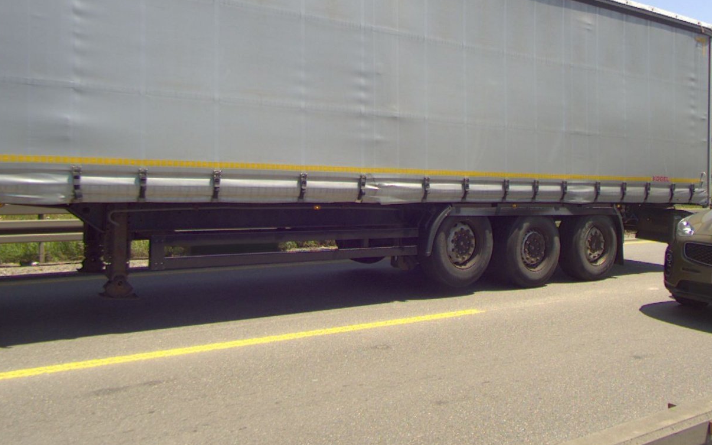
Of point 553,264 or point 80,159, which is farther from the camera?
point 553,264

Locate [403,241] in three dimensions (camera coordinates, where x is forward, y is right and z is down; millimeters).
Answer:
(9311, 755, 288)

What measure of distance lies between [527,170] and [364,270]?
2739 millimetres

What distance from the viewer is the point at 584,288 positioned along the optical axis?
7701mm

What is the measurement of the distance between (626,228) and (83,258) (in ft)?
25.5

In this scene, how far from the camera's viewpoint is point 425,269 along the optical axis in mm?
8826

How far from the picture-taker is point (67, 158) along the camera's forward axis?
15.4 feet

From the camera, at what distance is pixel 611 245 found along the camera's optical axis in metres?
8.98

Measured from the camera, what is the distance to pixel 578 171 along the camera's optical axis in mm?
8295

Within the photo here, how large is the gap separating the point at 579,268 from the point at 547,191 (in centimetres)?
207

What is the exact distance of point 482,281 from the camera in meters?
7.95

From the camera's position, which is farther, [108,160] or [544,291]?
[544,291]

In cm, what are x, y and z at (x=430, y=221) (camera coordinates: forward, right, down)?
(777, 99, -2)

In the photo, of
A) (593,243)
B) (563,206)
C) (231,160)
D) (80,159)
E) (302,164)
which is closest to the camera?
(80,159)

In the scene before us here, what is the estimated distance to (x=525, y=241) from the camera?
8.01m

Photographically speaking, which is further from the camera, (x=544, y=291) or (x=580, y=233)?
(x=580, y=233)

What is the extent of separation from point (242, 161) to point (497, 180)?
11.2 ft

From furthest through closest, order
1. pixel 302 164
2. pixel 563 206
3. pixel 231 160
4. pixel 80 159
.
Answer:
1. pixel 563 206
2. pixel 302 164
3. pixel 231 160
4. pixel 80 159

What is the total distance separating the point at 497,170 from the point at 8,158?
5.43 meters

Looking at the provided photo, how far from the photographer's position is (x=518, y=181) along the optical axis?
7.61 meters

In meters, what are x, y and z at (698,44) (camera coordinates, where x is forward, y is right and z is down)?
(9.96, 5.87, -2.94)

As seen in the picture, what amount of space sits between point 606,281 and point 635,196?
68.9 inches

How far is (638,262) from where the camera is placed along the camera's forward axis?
33.4 feet
